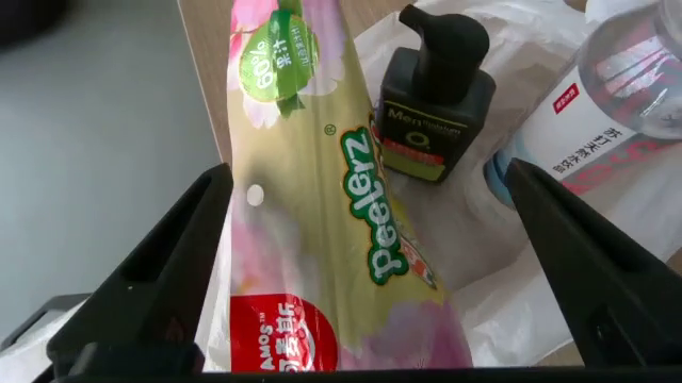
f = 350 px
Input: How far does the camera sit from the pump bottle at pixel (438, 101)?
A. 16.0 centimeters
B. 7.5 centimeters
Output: A
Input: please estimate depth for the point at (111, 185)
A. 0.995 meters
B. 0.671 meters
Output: A
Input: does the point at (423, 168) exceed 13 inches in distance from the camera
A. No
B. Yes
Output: A
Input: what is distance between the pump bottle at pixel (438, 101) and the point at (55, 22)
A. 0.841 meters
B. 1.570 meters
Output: B
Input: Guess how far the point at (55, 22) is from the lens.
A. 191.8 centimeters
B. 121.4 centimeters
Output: B
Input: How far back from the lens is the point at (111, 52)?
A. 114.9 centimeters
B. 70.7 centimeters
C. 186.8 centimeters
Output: A
